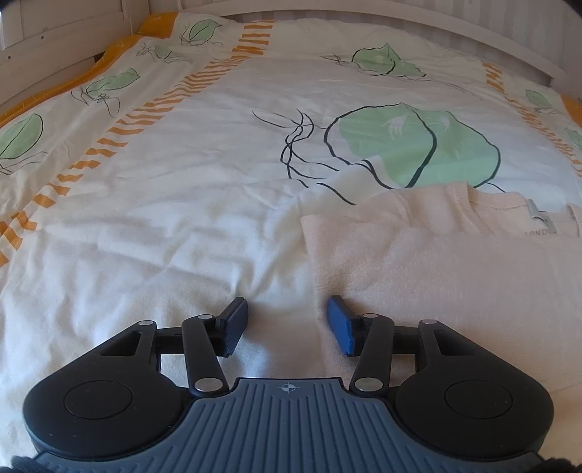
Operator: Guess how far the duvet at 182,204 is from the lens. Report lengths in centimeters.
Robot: 20.8 cm
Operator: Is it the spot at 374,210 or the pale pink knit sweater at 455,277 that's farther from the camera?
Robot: The spot at 374,210
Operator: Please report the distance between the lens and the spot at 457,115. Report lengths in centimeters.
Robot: 35.1 cm
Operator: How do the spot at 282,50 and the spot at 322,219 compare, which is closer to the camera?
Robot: The spot at 322,219
